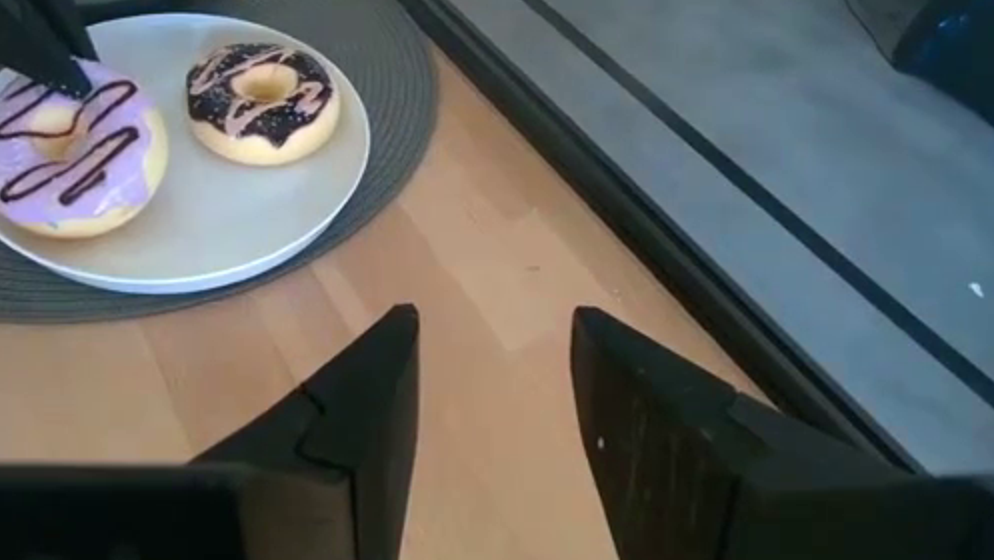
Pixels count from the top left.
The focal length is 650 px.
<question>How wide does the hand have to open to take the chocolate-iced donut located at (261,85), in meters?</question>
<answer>0.076 m</answer>
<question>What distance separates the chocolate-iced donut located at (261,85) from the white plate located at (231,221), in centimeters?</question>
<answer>8.1 cm</answer>
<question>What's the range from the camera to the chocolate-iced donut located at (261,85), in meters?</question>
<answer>0.348 m</answer>
